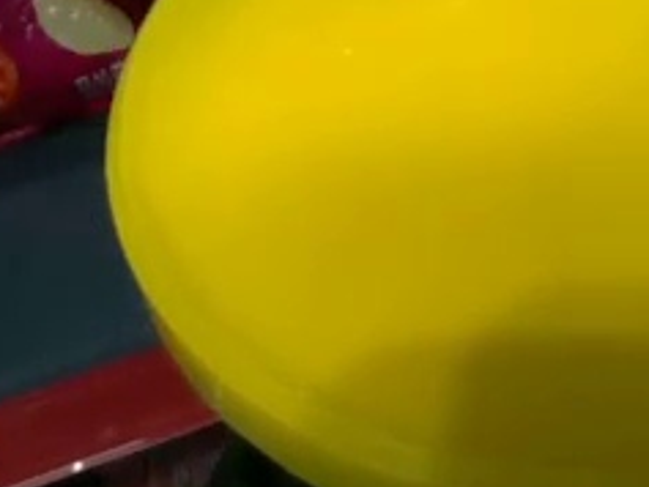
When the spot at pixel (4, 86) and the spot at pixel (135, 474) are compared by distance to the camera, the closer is the spot at pixel (4, 86).
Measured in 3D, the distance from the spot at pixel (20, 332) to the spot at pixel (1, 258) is 59 millimeters.
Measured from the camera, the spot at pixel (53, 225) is 464 millimeters away.
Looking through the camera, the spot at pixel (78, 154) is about 504 millimeters away.
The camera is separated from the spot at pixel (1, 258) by 454 millimeters.
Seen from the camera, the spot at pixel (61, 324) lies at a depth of 404 millimeters.
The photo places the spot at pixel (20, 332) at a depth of 409 millimeters.
